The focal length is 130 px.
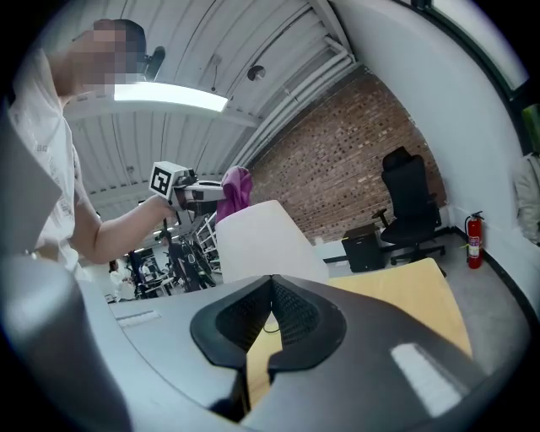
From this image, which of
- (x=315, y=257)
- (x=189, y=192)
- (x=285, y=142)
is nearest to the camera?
(x=315, y=257)

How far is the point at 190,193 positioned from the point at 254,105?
2.27 m

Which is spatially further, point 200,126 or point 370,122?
point 200,126

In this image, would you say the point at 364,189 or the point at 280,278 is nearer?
the point at 280,278

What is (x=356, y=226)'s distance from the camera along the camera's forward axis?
167.2 cm

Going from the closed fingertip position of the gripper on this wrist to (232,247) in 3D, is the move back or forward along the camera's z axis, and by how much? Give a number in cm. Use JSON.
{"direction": "forward", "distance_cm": 9.2}

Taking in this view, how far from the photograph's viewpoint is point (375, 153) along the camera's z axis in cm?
129.1

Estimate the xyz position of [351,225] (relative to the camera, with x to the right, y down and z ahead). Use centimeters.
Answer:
(118.9, 19.6, 172.1)

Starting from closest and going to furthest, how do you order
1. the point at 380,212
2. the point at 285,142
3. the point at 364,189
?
the point at 380,212
the point at 364,189
the point at 285,142

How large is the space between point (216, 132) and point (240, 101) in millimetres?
706

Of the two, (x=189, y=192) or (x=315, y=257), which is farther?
(x=189, y=192)

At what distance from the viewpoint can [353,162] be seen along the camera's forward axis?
4.966 feet

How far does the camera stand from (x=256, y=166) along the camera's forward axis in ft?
8.85

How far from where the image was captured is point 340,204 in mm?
1769

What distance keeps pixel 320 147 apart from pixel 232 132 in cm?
163.0

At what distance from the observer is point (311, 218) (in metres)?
2.13

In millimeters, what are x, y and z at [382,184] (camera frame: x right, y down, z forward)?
(1435, -366, 1327)

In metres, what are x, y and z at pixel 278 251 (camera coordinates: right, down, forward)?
(0.009, 0.057, 0.185)

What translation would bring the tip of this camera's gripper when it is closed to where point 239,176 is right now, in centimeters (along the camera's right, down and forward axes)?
(-6.3, -13.1, 16.1)

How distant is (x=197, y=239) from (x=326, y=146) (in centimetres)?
481.5

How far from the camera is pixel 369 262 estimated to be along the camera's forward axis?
4.140 ft

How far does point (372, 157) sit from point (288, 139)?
136.4 centimetres

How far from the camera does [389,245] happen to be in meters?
1.37

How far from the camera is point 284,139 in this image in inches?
82.91

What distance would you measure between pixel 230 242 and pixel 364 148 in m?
1.96

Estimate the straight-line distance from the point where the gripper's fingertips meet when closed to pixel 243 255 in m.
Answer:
0.09

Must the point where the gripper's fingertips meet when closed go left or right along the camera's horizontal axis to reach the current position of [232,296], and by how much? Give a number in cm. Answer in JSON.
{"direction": "left", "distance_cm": 1.8}
